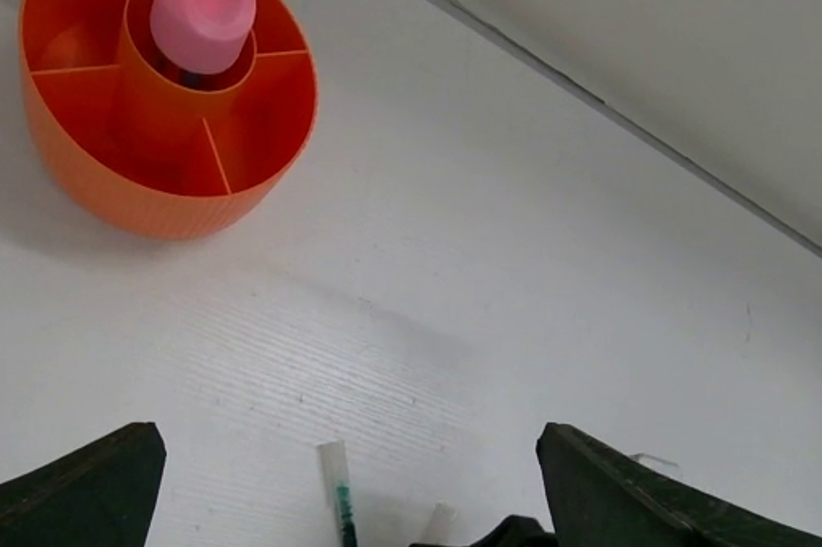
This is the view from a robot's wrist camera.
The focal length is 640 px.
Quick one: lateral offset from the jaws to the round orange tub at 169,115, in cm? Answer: left 9.6
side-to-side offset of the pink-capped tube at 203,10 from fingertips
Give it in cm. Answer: left 6.6
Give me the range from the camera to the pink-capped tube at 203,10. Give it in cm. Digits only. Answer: 26.6
